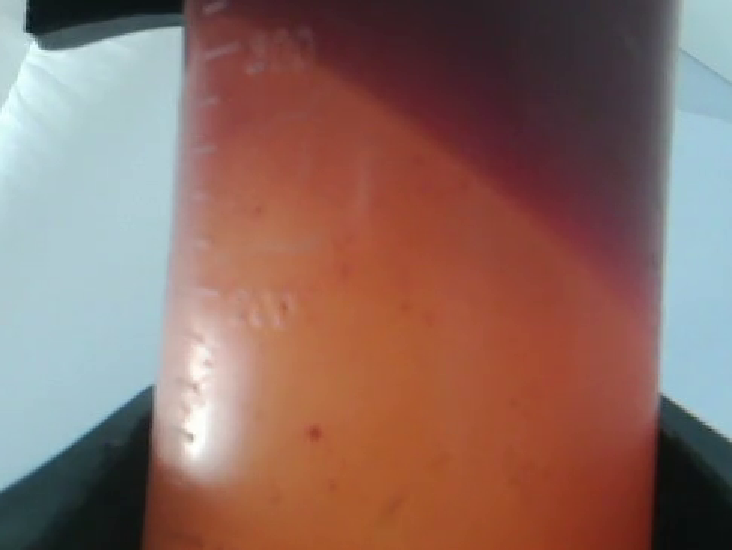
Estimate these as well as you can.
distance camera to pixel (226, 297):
8 cm
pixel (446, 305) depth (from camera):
7 cm
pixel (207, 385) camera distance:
8 cm
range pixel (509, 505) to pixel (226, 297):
4 cm
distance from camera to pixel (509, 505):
7 cm
